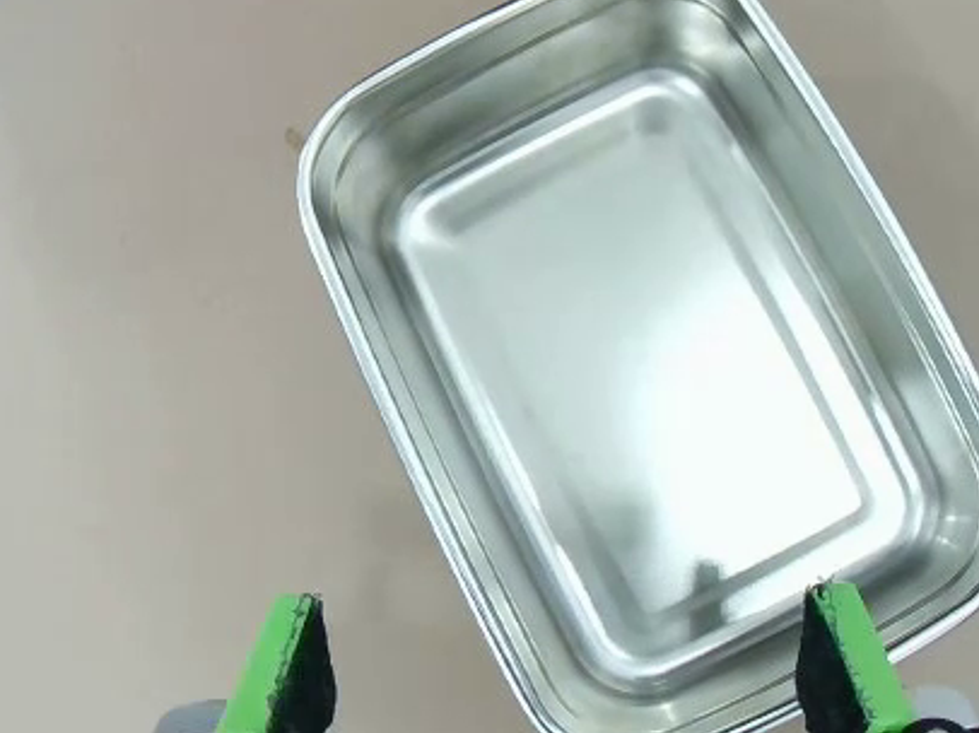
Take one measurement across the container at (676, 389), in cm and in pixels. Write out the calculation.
Actual size ~ 12.6 cm
Opposite edges: (410, 479), (900, 234)
Size in the image = sqrt((900 - 410)**2 + (479 - 234)**2) = 548 px
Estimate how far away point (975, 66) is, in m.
0.24
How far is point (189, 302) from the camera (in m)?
0.27
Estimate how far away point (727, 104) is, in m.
0.25
